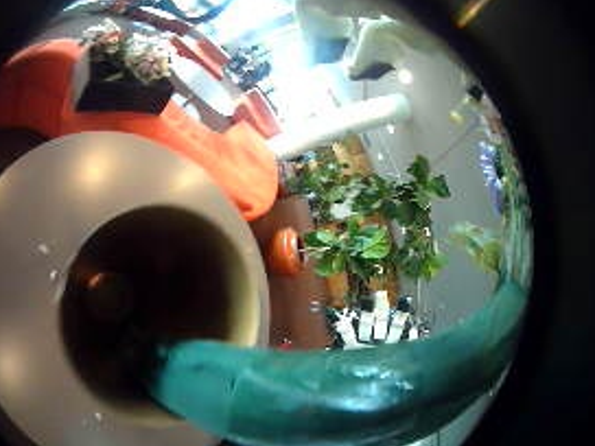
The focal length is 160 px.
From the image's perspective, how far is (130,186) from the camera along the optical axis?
22.1 centimetres

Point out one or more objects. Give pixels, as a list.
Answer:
- vase (123,287)

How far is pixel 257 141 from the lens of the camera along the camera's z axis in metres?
2.26

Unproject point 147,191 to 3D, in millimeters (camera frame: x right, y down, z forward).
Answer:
(-317, -86, 260)

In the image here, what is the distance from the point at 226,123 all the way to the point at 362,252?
2.66 meters

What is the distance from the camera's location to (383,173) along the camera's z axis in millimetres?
5315

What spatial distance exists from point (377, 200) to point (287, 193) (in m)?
1.72

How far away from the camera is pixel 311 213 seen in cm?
595.1

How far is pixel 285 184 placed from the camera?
3.29 m

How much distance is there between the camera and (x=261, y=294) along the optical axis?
586 mm

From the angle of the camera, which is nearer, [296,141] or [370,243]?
[370,243]

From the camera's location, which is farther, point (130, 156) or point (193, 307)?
point (130, 156)

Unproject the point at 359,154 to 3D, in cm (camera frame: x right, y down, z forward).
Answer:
(225.6, -239.1, 569.1)

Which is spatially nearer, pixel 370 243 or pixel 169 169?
pixel 169 169

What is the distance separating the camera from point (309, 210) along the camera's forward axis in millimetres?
5936

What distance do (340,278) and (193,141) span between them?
4.84 meters

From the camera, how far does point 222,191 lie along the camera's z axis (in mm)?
533

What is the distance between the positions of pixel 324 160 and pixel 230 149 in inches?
154.21
